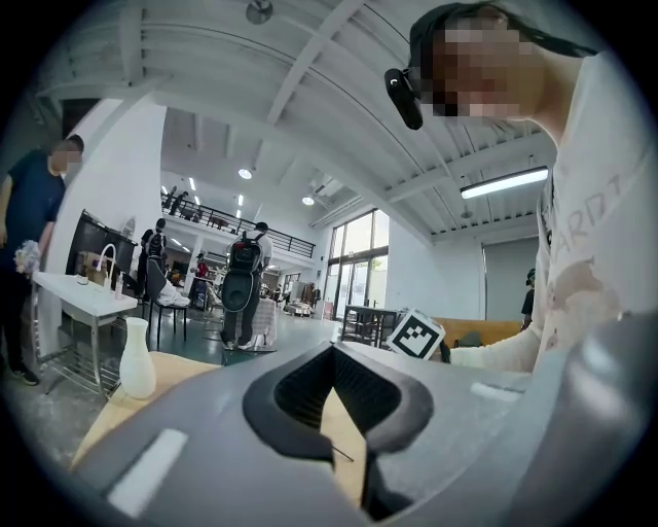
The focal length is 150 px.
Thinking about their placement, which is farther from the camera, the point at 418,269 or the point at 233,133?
the point at 233,133

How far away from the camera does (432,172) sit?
5.340ft

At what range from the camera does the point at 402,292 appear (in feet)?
11.94

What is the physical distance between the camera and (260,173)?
5.84m

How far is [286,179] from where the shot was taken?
5.86m

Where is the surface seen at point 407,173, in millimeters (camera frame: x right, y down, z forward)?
(1079, -1260, 1842)

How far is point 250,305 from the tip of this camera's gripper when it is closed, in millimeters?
1940

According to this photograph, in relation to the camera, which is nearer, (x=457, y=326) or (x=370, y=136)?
(x=370, y=136)

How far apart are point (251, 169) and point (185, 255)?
461.4 centimetres

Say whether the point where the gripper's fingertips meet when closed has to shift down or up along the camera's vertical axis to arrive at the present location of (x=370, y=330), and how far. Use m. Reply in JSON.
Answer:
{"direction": "down", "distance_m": 1.376}

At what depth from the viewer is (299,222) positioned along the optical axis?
23.337 feet

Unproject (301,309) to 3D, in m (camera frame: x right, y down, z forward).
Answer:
(-1.038, 1.675, 5.580)

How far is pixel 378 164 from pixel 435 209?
1.40 metres

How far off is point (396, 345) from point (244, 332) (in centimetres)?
200.9

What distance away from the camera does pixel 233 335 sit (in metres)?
1.58

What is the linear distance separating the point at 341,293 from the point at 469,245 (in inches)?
170.12

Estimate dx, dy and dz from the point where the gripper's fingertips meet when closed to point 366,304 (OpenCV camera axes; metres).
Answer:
(1.143, 1.200, 4.597)

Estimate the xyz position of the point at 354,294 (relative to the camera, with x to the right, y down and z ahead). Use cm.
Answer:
(85.1, 107.2, 531.1)

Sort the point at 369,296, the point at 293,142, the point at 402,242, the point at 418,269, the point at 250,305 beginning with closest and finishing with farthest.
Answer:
1. the point at 293,142
2. the point at 250,305
3. the point at 418,269
4. the point at 402,242
5. the point at 369,296

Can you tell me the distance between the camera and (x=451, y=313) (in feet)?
8.56

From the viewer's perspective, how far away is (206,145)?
175.62 inches

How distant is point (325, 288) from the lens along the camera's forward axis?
20.915 ft

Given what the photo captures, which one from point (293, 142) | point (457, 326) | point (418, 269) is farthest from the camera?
point (418, 269)

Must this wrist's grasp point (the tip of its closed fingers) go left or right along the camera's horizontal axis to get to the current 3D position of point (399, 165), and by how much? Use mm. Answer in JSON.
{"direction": "right", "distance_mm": 912}

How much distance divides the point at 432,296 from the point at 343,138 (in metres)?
3.39

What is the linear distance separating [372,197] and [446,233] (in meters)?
2.15

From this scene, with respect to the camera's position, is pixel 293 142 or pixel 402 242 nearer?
pixel 293 142
